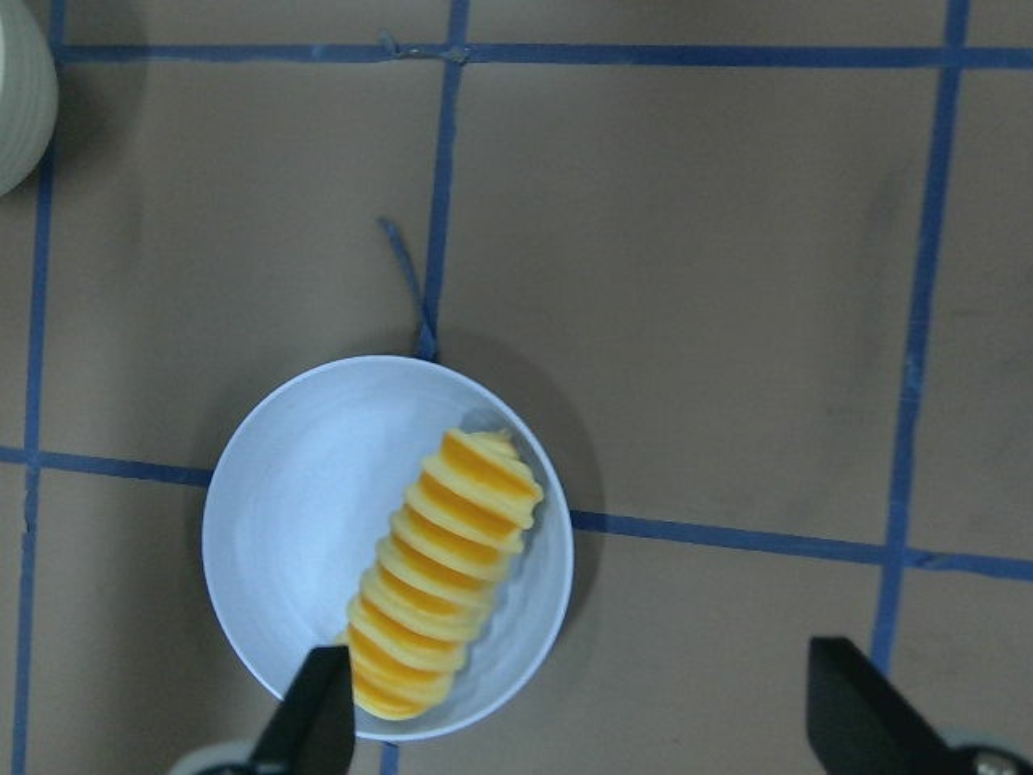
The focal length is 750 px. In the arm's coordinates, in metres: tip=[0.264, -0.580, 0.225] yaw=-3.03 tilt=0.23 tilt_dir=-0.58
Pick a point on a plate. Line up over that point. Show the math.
Plate: at (313, 472)
Where the gripper would land: (626, 514)
Offset right in the picture ≈ -0.171 m
Offset up in the picture ≈ 0.022 m
Picture right, in the arm's axes = (cos(yaw), sin(yaw)) = (cos(-3.03), sin(-3.03)) = (-0.994, -0.111)
Picture up, in the arm's axes = (-sin(yaw), cos(yaw)) = (0.111, -0.994)
Move = offset right × picture right + offset up × picture up = -0.171 × (-0.994, -0.111) + 0.022 × (0.111, -0.994) = (0.172, -0.003) m
New position = tip + move = (0.264, -0.580) + (0.172, -0.003) = (0.436, -0.583) m
Distance to move = √(0.172² + (-0.003)²) = 0.172 m
Already lined up (within 0.02 m)? 0.172 ≥ 0.02, so no
